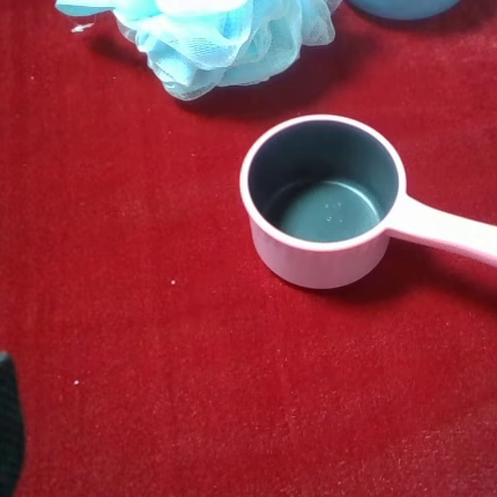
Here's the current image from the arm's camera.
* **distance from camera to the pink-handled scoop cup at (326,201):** 42.3cm
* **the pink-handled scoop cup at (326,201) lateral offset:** Right: 2.1cm
